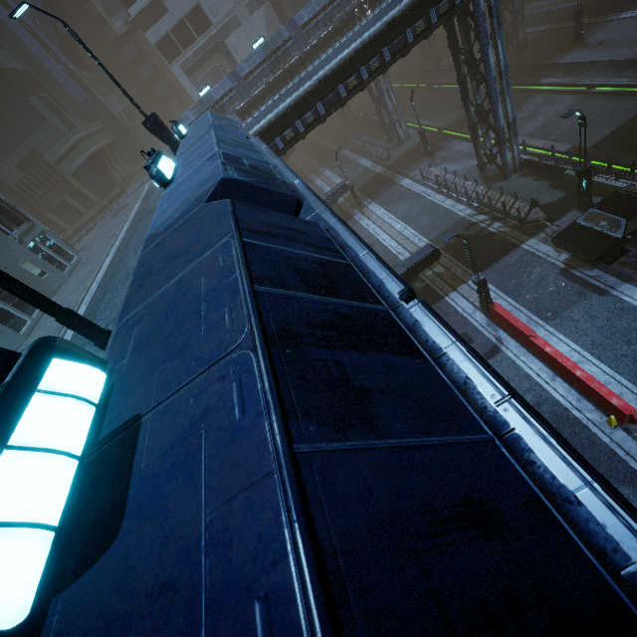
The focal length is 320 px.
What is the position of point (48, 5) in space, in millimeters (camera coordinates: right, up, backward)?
(-29377, 34030, -34625)

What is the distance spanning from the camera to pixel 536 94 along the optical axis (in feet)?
91.7

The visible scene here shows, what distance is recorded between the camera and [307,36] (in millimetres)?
25688

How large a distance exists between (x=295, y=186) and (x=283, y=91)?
17.8 meters

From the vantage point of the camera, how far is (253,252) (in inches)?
80.8

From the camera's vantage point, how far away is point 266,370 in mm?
1171

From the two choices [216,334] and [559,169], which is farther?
[559,169]

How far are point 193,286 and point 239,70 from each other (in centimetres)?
3180

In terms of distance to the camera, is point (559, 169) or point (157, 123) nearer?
point (157, 123)

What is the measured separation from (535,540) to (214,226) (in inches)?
103

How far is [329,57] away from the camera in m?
16.7

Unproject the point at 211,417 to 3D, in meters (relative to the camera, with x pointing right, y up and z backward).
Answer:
(-0.39, -0.36, -1.17)

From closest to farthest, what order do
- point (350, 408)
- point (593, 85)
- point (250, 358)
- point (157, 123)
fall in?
point (350, 408) → point (250, 358) → point (157, 123) → point (593, 85)

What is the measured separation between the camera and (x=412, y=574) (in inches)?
29.7

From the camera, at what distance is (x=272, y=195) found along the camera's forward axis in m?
3.81

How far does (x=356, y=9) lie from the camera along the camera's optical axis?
91.5ft

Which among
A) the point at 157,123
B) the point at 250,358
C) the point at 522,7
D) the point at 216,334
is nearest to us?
the point at 250,358

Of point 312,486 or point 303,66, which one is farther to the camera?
point 303,66

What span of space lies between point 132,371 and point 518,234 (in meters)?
21.8

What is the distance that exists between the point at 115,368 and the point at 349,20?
34.9 m

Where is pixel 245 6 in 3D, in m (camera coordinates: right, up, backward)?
(-9.67, 41.24, -42.09)

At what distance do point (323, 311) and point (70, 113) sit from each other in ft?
168

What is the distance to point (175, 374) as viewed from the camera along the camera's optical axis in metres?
1.49
